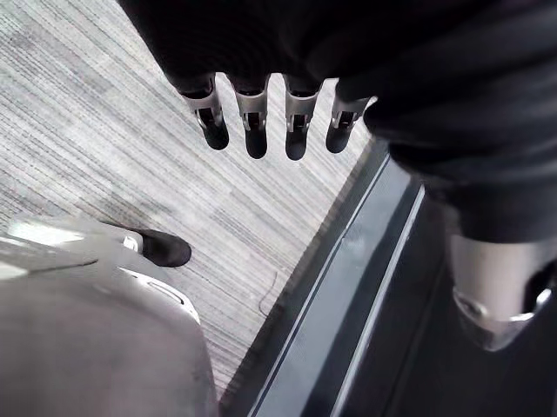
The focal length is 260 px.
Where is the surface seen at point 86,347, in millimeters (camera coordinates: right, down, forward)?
(-77, 50, 101)

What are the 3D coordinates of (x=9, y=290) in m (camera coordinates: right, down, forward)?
(-0.112, 0.030, 0.105)

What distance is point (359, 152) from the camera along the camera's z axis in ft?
2.768

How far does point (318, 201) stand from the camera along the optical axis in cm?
75.3

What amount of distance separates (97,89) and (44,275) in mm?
539

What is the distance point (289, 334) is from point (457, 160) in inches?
21.55

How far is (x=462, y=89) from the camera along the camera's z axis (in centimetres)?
5.0

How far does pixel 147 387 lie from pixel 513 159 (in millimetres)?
140

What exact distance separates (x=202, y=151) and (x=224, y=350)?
1.495ft

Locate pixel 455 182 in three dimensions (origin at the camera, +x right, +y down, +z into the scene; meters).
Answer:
(0.041, -0.008, 0.064)

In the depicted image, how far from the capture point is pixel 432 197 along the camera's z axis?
77 millimetres

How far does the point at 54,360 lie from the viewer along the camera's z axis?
0.088 m

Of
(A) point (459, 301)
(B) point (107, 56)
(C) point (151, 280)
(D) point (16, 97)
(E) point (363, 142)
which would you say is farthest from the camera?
(E) point (363, 142)

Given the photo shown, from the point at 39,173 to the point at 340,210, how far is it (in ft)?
2.162

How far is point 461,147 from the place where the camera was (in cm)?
5.8

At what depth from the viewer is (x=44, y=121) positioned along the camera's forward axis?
47.8 cm

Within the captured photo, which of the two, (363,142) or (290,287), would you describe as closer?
(290,287)

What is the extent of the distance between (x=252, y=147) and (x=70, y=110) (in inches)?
20.48

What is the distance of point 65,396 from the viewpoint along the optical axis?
0.079m

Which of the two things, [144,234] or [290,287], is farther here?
[290,287]

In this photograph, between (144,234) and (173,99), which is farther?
(173,99)

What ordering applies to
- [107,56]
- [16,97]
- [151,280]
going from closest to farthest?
[151,280] → [16,97] → [107,56]

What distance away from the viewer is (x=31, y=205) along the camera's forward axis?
0.463 metres
